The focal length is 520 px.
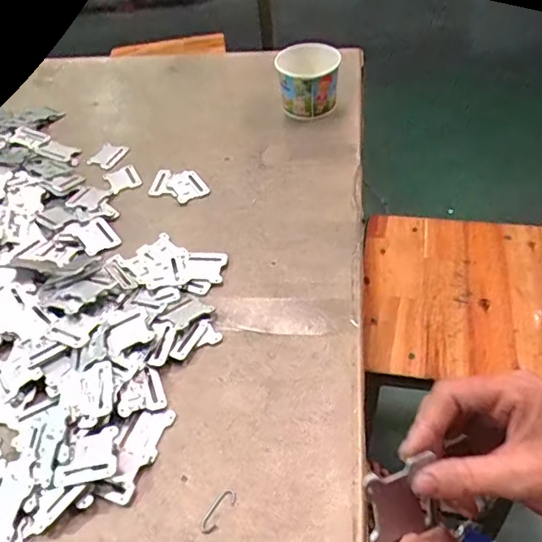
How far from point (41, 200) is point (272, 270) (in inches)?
12.83

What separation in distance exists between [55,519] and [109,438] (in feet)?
0.23

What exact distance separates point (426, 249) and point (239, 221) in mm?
320

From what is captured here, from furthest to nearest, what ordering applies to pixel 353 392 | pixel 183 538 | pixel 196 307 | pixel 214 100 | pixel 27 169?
1. pixel 214 100
2. pixel 27 169
3. pixel 196 307
4. pixel 353 392
5. pixel 183 538

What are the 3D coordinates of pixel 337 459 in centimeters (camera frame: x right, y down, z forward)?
(5.6, 15.9, 44.2)

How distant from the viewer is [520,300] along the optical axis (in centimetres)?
73.2

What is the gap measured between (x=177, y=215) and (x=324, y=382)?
290 mm

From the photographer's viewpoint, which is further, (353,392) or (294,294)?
(294,294)

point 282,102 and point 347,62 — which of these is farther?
point 347,62

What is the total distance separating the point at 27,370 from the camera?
0.51 metres

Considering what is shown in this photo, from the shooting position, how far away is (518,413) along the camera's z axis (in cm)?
27.2

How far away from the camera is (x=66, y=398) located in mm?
469

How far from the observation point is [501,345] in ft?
2.26

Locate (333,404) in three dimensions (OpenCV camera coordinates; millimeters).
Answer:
(57, 122, 477)

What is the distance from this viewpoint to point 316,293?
555 millimetres

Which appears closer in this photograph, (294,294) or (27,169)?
(294,294)

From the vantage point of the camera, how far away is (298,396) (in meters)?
0.48

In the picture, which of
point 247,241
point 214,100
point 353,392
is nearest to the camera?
point 353,392

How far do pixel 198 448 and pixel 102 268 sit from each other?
239mm

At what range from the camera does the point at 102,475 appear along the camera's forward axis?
1.399ft

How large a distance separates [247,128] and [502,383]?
554mm

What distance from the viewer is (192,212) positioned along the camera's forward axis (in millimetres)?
652

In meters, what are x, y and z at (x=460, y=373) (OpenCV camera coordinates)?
(0.243, 0.131, 0.670)
